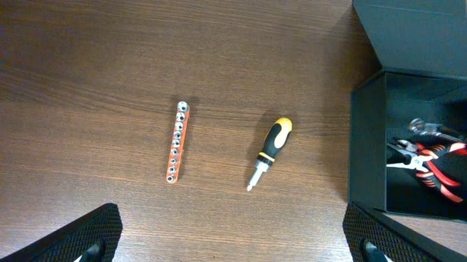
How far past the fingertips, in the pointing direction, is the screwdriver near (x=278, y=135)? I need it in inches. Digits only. 9.1
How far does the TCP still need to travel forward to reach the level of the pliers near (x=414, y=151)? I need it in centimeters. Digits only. 23.9
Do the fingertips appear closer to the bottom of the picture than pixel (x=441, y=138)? yes
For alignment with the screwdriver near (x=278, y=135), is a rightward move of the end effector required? yes
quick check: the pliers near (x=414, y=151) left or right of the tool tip right
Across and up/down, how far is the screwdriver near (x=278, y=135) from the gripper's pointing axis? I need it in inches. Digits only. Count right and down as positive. [2.5, 3.2]
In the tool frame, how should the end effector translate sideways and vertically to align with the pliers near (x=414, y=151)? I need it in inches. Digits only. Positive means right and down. [10.8, 4.5]
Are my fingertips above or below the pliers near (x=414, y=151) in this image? below
